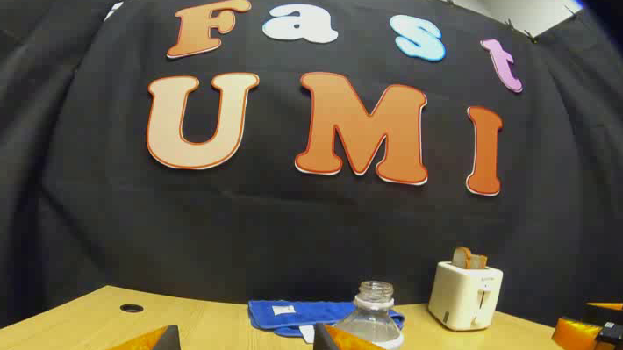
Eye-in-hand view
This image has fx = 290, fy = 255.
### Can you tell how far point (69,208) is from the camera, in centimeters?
55.7

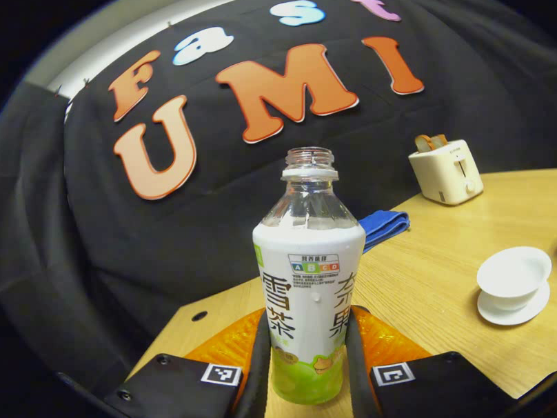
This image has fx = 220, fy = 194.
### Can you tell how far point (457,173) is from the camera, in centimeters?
39.6

